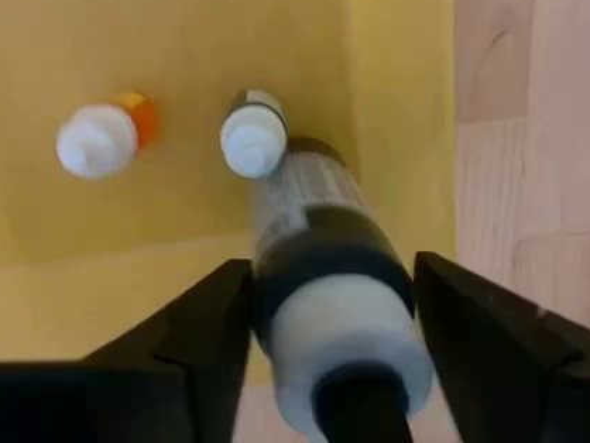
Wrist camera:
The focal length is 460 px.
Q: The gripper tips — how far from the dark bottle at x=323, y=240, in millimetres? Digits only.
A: 23
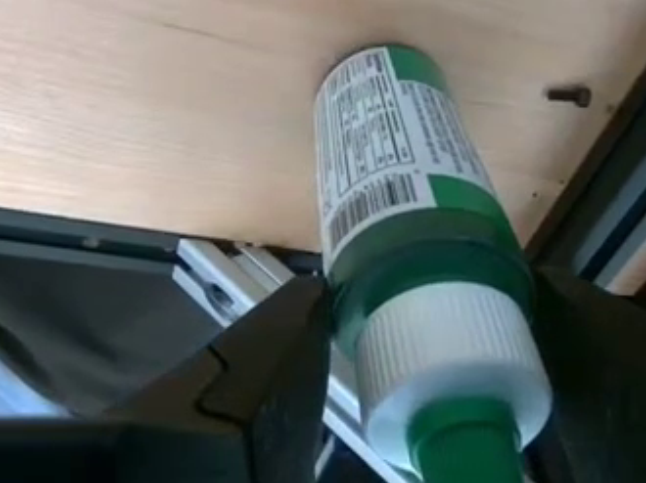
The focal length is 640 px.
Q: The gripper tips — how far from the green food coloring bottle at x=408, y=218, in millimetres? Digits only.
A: 16
